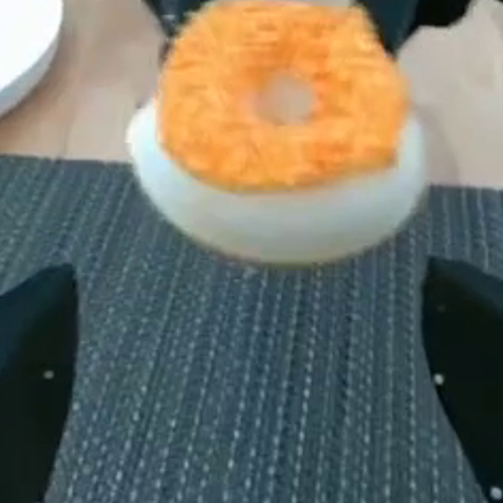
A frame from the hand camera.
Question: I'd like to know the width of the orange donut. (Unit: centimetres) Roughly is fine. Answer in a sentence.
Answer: The orange donut measures 4 centimetres across.

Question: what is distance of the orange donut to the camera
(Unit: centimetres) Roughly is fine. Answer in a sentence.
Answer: The orange donut appears at a camera distance of 12 centimetres.

